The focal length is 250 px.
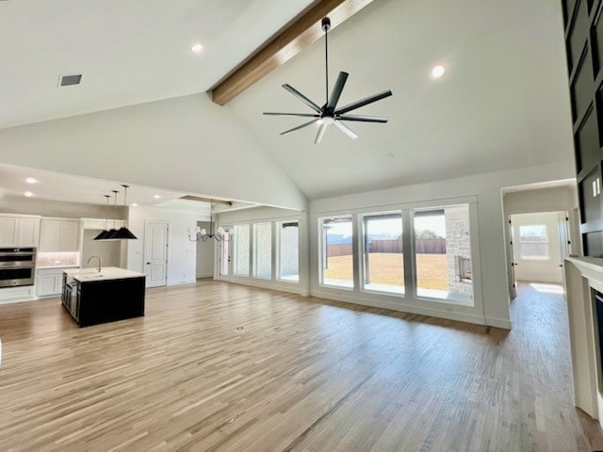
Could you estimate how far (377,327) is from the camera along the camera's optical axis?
4.73 meters

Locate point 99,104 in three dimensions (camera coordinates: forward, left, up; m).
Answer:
(3.46, 2.75, 1.65)

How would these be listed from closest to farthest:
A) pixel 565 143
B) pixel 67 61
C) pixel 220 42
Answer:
1. pixel 67 61
2. pixel 220 42
3. pixel 565 143

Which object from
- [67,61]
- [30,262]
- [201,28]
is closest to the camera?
[67,61]

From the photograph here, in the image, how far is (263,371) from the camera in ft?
10.1

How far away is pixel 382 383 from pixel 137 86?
15.3 feet

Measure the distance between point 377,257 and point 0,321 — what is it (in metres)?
8.14

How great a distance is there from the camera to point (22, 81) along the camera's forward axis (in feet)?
6.89

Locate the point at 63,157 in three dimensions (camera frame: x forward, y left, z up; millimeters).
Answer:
(3635, 3398, 976)

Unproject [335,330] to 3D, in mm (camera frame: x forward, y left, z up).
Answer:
(4527, -612, -1869)

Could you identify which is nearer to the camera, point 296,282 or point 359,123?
point 359,123

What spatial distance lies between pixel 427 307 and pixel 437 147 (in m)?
3.33

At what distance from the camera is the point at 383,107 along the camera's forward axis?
426 centimetres

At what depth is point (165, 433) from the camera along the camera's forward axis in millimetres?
2074

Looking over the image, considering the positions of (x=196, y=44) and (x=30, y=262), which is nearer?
(x=196, y=44)

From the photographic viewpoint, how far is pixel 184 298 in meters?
7.12

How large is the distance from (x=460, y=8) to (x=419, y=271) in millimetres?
4645

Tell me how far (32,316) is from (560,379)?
8.98 meters

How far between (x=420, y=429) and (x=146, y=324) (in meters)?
4.87

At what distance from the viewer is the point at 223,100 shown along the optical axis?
5.00 meters

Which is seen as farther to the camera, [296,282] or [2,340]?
[296,282]

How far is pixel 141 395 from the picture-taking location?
2619 millimetres

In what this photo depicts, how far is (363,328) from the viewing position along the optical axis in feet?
15.4
